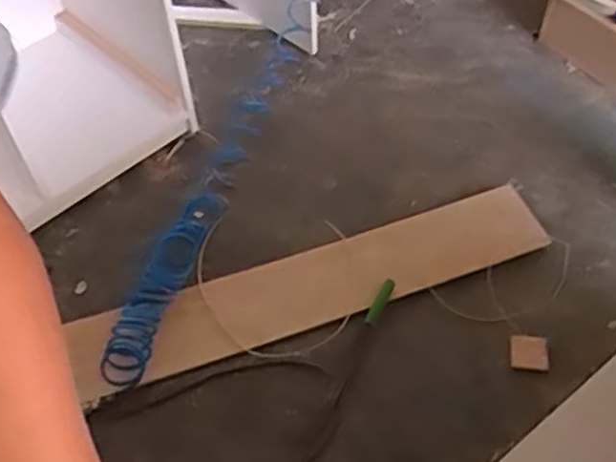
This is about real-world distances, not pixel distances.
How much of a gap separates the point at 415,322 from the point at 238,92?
862 mm

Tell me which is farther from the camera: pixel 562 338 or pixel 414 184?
pixel 414 184

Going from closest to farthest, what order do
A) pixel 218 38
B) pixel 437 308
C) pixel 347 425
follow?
pixel 347 425 → pixel 437 308 → pixel 218 38

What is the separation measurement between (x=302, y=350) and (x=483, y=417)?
0.367m

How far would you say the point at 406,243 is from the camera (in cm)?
152.4

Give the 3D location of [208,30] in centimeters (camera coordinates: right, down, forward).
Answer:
(-29.3, -59.4, 207.6)

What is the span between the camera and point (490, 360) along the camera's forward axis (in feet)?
4.468

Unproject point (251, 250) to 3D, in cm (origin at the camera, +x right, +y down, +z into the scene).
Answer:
(-13.4, 4.7, 167.1)

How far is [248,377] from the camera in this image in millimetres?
1348

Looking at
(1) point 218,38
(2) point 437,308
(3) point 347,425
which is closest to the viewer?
(3) point 347,425

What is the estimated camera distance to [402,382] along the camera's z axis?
1325 millimetres

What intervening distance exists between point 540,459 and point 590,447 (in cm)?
9.9

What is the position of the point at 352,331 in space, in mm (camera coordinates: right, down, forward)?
(90, 202, 1396)

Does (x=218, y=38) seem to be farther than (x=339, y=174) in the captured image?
Yes

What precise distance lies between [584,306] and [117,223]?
1030mm

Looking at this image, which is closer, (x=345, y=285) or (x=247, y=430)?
(x=247, y=430)

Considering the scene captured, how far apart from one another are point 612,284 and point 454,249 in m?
0.367

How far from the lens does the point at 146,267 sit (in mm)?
1431

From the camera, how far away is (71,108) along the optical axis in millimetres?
1779

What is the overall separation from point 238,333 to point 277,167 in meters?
0.539

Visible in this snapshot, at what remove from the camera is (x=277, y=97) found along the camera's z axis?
1.847 meters

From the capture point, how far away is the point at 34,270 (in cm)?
38.1

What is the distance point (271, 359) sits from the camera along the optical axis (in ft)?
4.478
